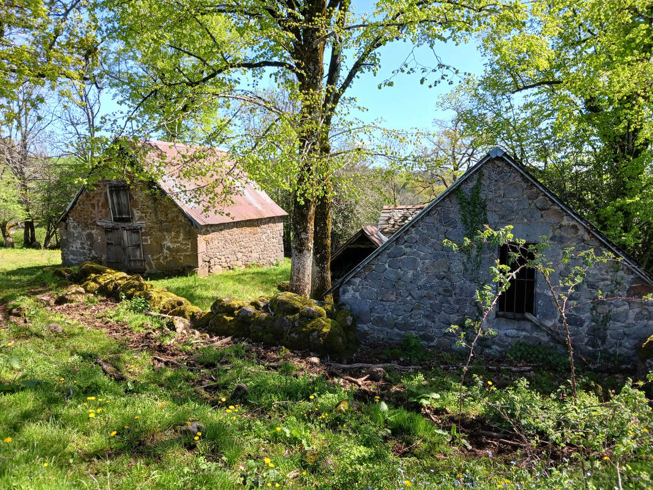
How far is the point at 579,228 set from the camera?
6.80 meters

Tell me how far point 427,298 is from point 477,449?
12.1 feet

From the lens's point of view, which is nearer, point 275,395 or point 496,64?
point 275,395

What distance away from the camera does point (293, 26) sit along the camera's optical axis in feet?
28.3

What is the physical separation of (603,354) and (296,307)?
6140 mm

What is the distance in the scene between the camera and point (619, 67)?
10.2m

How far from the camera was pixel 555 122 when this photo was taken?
12.1 metres

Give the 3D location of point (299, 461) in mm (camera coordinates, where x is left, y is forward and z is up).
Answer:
(291, 3846, -2309)

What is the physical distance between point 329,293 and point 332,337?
1.35m

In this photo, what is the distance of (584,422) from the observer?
3850 millimetres

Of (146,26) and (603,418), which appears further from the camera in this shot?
(146,26)

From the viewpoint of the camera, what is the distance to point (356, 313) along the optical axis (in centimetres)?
836

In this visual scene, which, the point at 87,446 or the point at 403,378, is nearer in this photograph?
the point at 87,446

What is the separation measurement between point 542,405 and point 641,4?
1261cm

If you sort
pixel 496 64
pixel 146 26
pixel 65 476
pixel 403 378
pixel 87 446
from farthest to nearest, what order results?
pixel 496 64
pixel 146 26
pixel 403 378
pixel 87 446
pixel 65 476

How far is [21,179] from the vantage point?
80.9 feet

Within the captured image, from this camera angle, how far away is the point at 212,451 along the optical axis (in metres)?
3.97

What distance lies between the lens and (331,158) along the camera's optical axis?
31.4ft

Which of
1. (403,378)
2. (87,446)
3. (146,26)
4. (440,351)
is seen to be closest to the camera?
(87,446)

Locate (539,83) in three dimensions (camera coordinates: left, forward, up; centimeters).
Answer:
(-832, 1410, 631)

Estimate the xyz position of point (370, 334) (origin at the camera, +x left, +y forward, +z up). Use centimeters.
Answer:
(-101, 831, -207)

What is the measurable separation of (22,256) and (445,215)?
2347 cm

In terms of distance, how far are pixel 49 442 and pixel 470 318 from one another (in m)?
7.05
